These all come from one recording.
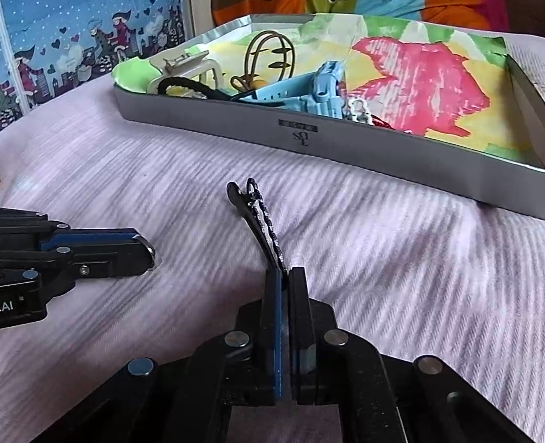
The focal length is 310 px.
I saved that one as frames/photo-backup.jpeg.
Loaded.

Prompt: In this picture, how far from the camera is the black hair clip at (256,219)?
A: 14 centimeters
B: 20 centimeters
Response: A

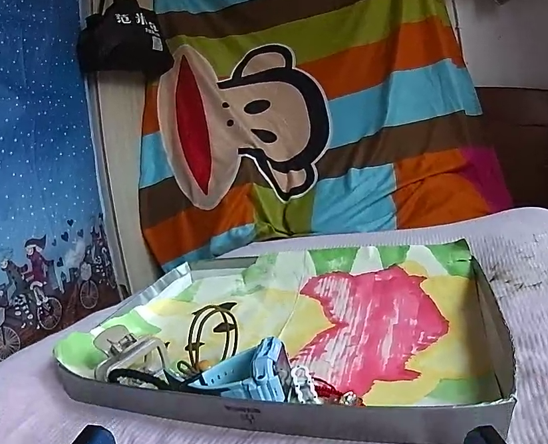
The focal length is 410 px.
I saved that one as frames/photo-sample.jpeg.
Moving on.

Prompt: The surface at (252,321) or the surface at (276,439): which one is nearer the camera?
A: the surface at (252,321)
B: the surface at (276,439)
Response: B

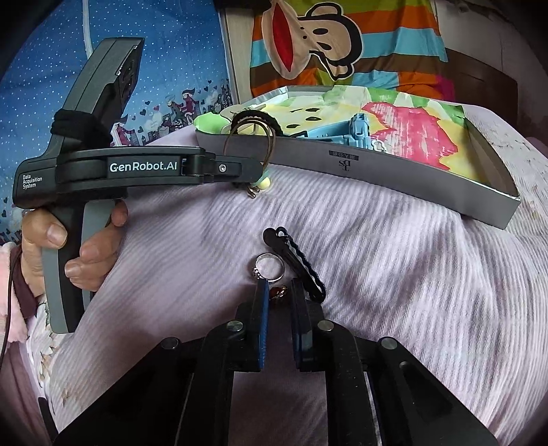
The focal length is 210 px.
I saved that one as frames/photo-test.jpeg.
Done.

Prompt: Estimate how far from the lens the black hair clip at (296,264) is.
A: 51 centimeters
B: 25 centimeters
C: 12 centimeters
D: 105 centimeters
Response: C

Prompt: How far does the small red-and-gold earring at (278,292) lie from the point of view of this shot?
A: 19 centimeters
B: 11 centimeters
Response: B

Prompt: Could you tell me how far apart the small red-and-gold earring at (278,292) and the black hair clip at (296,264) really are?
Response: 2 centimeters

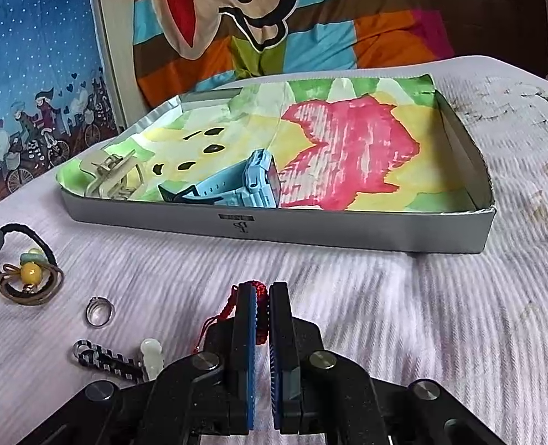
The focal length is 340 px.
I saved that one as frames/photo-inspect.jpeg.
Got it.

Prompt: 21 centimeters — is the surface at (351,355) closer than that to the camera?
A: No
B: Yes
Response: B

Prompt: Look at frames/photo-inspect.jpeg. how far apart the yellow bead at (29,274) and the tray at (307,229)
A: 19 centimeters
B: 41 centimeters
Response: A

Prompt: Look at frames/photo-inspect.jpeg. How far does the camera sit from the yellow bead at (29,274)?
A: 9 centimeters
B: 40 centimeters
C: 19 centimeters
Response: C

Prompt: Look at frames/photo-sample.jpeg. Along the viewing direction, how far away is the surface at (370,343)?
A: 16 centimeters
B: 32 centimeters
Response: B

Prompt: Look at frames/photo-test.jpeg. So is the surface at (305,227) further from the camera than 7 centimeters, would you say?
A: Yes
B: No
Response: A

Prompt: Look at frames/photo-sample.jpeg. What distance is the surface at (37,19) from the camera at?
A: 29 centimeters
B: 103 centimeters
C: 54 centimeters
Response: B

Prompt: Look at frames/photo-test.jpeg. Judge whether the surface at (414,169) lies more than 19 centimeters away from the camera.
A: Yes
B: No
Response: B

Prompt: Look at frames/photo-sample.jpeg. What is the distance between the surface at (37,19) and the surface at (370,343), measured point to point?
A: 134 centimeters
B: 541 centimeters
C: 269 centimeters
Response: A

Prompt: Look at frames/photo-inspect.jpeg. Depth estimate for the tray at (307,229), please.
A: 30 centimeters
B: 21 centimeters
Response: B

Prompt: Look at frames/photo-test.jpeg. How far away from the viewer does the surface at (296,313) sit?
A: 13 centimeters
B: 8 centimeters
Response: B

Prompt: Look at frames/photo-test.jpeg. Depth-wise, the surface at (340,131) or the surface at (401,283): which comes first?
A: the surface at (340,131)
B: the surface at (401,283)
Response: B

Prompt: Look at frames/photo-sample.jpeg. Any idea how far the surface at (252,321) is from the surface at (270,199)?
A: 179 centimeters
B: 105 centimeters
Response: B

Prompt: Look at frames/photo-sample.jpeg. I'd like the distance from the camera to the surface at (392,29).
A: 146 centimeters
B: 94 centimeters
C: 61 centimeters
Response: A

